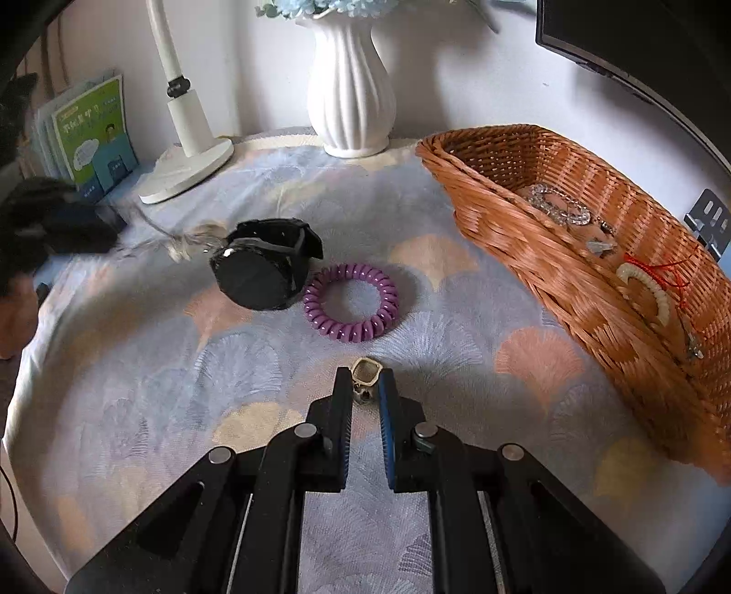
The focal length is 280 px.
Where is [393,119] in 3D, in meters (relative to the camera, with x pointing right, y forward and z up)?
(0.032, 0.255, 0.199)

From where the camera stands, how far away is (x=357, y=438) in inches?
4.48

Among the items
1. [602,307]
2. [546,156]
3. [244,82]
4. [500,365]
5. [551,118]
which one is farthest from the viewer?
[244,82]

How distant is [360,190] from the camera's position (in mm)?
234

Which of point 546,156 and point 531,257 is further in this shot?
point 546,156

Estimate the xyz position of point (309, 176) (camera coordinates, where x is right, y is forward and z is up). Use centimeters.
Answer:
(-5.4, 25.8, 12.8)

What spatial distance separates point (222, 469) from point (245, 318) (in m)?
0.110

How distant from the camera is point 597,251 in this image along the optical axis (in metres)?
0.140

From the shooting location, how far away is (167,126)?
37.1 centimetres

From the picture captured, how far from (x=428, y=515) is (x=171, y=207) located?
367 mm

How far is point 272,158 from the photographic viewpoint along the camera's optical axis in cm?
29.4

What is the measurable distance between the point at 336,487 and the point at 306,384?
0.229 ft

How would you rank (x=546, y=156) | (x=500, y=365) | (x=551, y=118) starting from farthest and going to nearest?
(x=551, y=118)
(x=546, y=156)
(x=500, y=365)

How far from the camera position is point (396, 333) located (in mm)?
146

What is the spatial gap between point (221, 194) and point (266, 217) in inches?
3.59

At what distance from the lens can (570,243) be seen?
9.2 cm

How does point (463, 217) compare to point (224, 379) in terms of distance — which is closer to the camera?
point (224, 379)

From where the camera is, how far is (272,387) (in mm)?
131

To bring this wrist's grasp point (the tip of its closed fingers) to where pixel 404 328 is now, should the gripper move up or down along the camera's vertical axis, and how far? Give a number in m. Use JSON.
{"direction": "up", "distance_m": 0.023}

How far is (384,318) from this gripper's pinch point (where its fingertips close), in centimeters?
3.5

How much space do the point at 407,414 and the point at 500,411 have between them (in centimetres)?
5.7

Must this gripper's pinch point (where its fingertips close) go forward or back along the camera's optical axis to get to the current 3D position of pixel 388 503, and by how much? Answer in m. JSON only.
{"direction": "back", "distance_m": 0.034}

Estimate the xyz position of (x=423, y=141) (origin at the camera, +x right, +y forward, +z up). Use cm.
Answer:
(3.7, 15.2, 10.1)

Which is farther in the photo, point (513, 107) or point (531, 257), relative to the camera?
point (513, 107)

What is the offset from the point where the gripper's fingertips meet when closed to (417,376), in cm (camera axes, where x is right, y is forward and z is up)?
(2.5, 0.1, 0.2)

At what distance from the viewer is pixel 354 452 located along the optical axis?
0.110m

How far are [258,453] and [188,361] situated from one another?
0.330 ft
